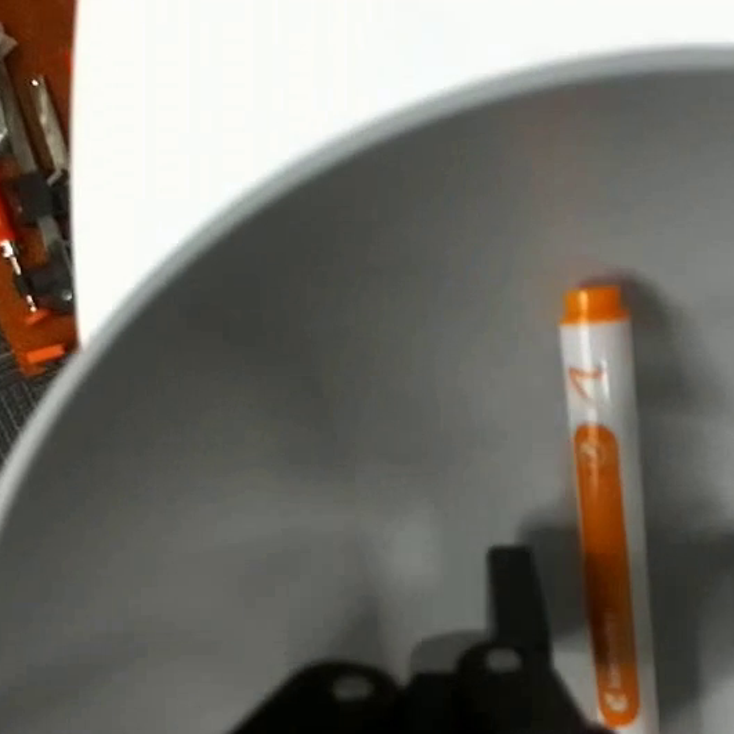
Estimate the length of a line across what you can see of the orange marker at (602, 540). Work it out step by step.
Real span ≈ 1.1 cm
Opposite edges: (578, 543), (645, 536)
Span in the image = √((645 - 578)² + (543 - 536)²) = 67 px
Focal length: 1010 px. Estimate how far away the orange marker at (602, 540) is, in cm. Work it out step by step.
Distance from the camera = focal length · real span / span in the image = 1010 · 1.1 / 67 = 16.6 cm
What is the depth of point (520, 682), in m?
0.12
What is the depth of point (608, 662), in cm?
16.9
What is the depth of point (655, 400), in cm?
16.8
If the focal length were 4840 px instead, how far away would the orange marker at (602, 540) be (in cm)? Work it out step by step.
Distance from the camera = focal length · real span / span in the image = 4840 · 1.1 / 67 = 79.5 cm
